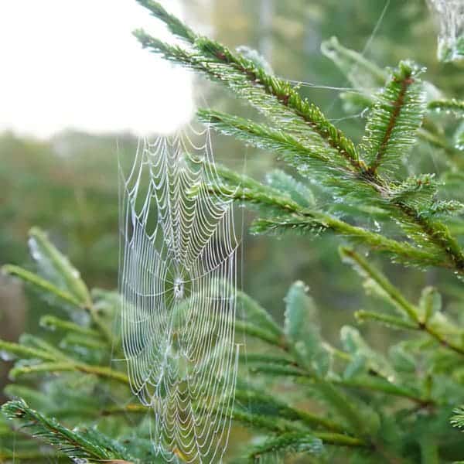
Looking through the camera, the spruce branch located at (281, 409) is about 614 mm away.
